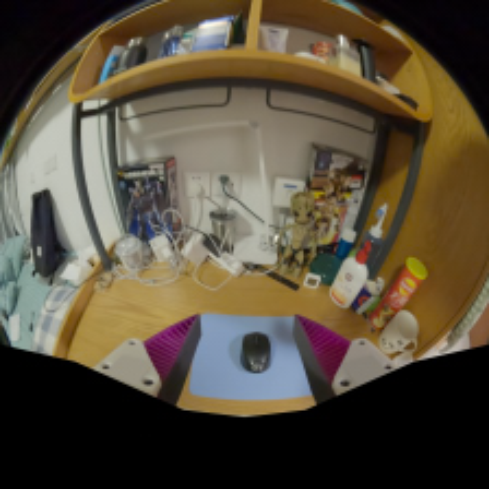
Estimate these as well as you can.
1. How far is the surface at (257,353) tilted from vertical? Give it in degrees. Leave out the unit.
86
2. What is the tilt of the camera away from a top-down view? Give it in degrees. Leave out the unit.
53
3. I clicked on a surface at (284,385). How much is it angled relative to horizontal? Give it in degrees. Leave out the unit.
0
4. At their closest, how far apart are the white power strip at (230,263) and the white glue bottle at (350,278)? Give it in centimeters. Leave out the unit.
25
